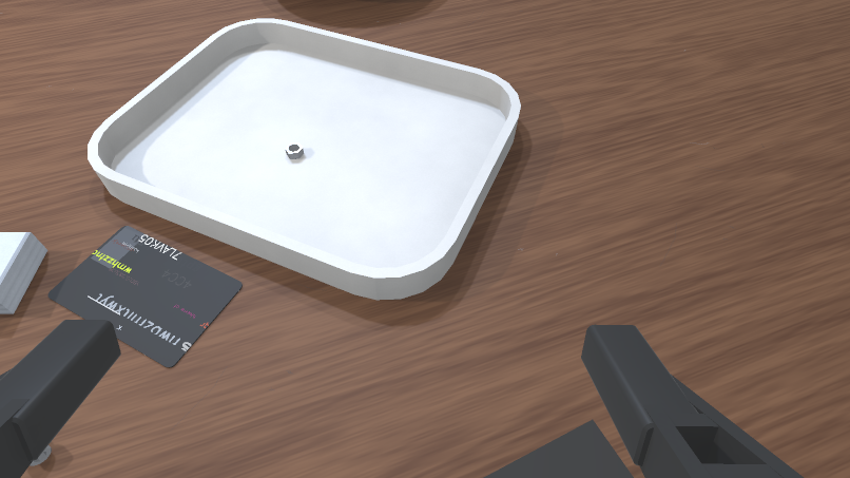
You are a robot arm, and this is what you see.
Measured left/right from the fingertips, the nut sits 5.8 cm to the left.
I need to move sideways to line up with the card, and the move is 12.1 cm to the left.
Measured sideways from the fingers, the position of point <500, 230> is 6.5 cm to the right.
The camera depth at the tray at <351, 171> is 30.9 cm.
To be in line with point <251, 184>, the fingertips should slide 8.0 cm to the left.
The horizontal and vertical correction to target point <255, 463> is 5.1 cm to the left and 11.0 cm down.
